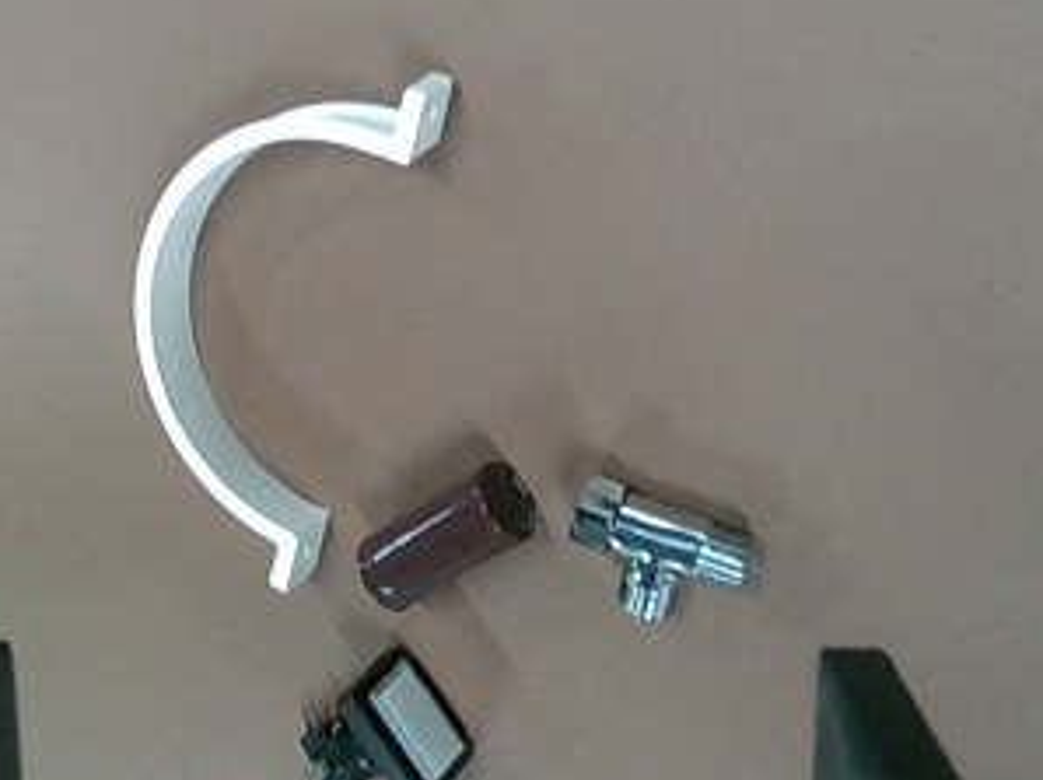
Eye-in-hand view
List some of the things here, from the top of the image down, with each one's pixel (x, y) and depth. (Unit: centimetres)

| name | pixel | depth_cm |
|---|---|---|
| white curved plastic hook | [180, 393] | 50.4 |
| dark brown cylinder | [491, 512] | 45.4 |
| silver metal tee fitting | [663, 543] | 44.1 |

